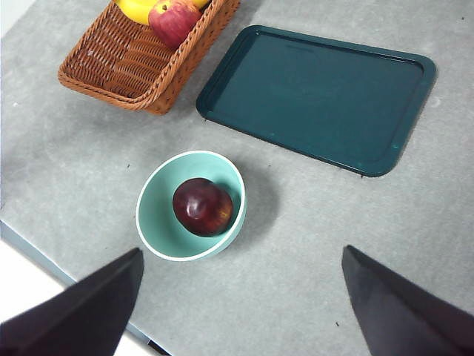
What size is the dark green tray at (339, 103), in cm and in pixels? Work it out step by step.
Physical size ≈ 26.9 cm
Edges: (224, 57), (414, 122)
Apparent size = √((414 - 224)² + (122 - 57)²) = 201 px
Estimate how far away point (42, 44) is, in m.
0.645
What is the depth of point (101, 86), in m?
0.529
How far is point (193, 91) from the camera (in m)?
0.480
